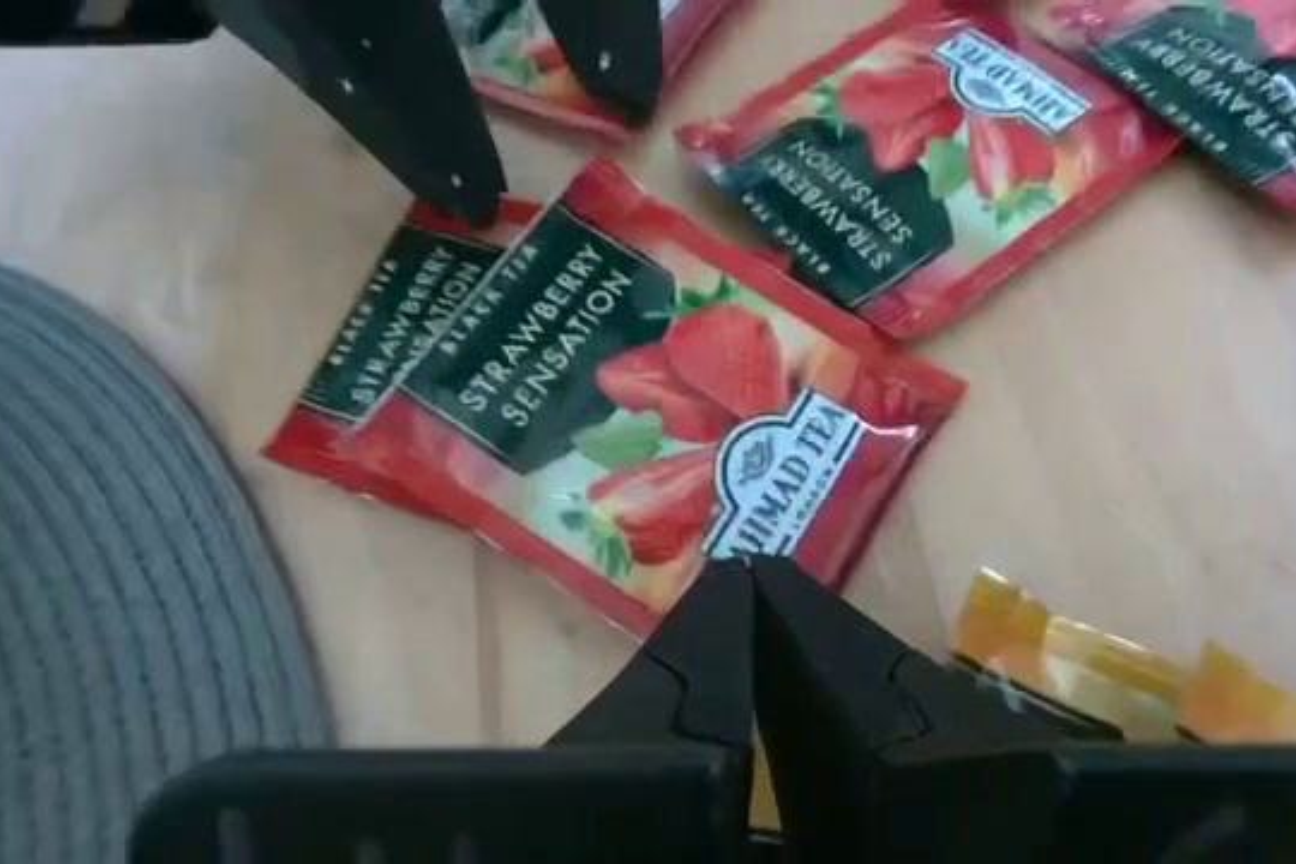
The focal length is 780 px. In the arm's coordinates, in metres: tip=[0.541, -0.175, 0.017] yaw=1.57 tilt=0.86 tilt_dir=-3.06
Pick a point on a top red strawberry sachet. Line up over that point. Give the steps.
Top red strawberry sachet: at (795, 519)
Going straight down, the gripper lands at: (743, 609)
Offset right in the picture ≈ 0.009 m
Offset up in the picture ≈ 0.011 m
Picture right, in the arm's axes = (cos(yaw), sin(yaw)) = (cos(1.57), sin(1.57)) = (0.001, 1.000)
Picture up, in the arm's axes = (-sin(yaw), cos(yaw)) = (-1.000, 0.001)
Move = offset right × picture right + offset up × picture up = 0.009 × (0.001, 1.000) + 0.011 × (-1.000, 0.001) = (-0.011, 0.009) m
Goal = tip + move = (0.541, -0.175) + (-0.011, 0.009) = (0.530, -0.166) m
Length of the move = √((-0.011)² + 0.009²) = 0.014 m
Lined up to begin with (within 0.02 m)? 0.014 < 0.02, so yes
